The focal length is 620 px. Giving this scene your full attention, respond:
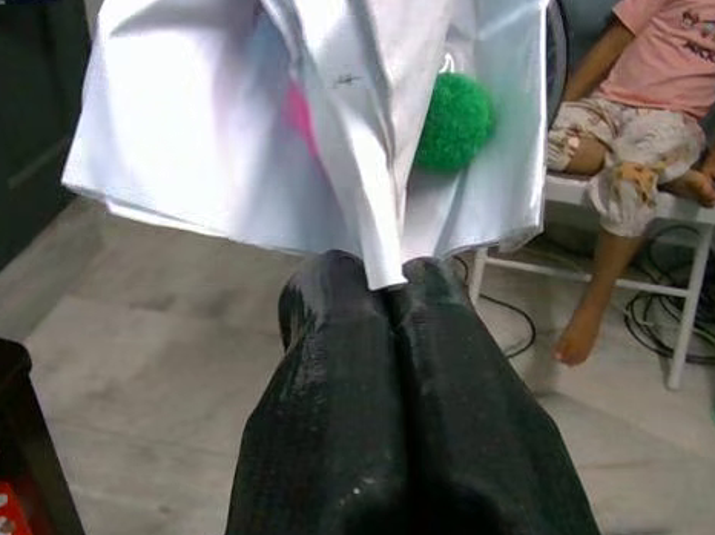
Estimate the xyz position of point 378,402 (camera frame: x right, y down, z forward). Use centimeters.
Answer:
(0.2, 1.3, 6.1)

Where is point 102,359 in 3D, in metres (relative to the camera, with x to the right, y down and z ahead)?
(-0.462, 0.167, 1.107)

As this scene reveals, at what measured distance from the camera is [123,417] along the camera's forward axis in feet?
3.327

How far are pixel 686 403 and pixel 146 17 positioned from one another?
1.248 metres

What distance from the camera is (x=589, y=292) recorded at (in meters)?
1.026

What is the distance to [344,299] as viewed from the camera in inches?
3.18

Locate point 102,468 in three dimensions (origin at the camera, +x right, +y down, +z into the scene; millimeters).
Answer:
(-392, 309, 941)

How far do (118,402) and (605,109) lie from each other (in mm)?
953

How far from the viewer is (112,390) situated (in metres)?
1.054

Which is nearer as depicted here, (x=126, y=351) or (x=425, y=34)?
(x=425, y=34)

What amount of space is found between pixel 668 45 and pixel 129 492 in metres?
1.102

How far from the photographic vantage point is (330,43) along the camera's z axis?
0.094 metres

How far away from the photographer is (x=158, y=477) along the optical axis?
0.940 meters

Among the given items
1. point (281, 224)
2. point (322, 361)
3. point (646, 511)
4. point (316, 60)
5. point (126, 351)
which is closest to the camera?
point (322, 361)

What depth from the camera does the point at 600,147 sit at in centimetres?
100.3

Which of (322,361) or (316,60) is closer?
(322,361)

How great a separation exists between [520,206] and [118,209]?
71 millimetres

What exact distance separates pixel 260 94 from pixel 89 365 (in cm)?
110.1

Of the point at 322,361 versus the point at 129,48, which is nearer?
the point at 322,361

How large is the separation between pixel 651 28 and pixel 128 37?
113.2cm

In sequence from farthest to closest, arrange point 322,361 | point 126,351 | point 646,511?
point 126,351, point 646,511, point 322,361

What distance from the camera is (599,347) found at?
124.4 cm

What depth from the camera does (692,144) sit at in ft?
3.278
